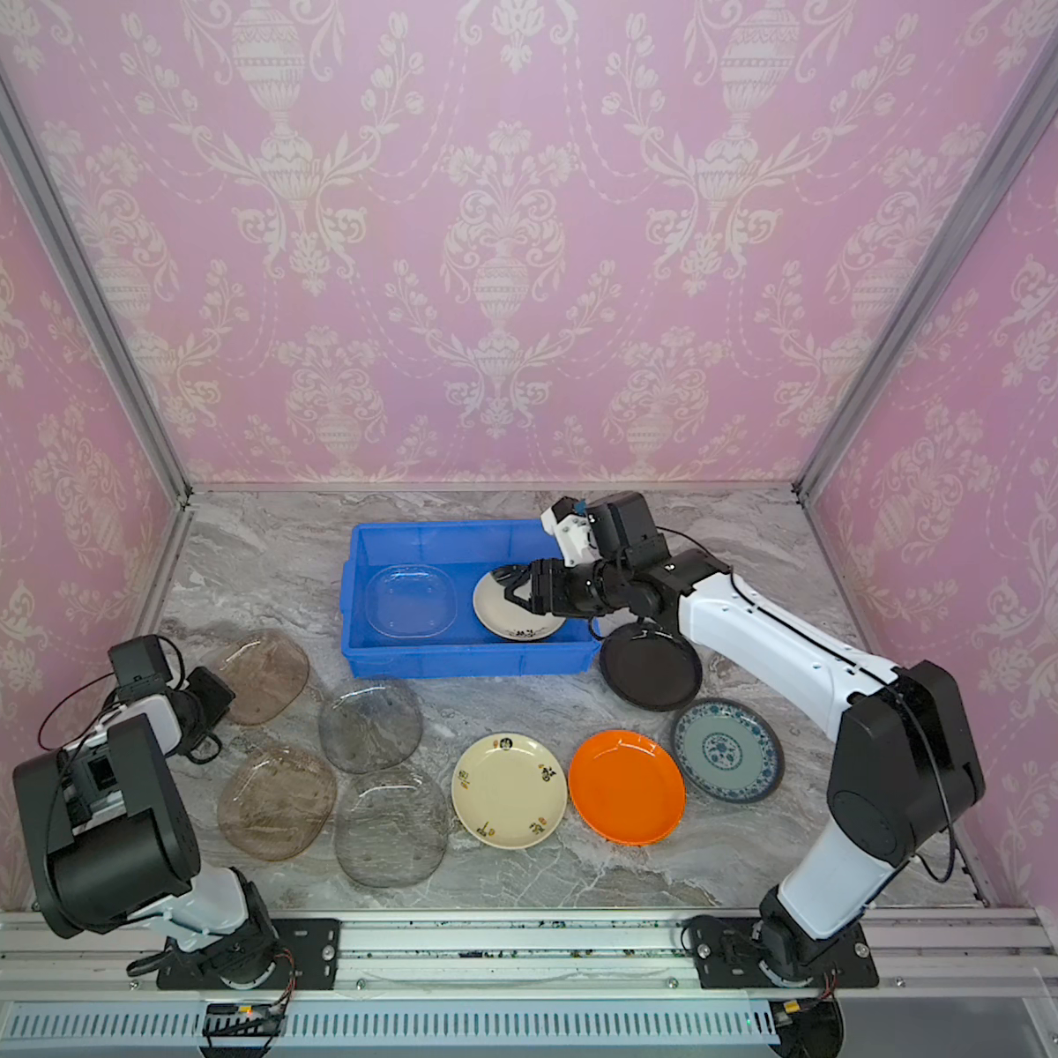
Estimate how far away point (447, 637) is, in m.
1.009
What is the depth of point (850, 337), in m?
1.028
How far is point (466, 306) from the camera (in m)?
0.988
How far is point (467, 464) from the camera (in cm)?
123.5
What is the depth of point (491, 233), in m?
0.906
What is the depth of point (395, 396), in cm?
111.7
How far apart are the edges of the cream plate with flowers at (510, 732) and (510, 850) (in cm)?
15.0
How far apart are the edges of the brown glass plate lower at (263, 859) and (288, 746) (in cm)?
14.0
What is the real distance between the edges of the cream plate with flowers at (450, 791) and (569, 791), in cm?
15.6
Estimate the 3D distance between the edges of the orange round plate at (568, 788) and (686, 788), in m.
0.155
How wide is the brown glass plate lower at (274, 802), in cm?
16.1
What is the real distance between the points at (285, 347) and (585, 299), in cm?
47.6
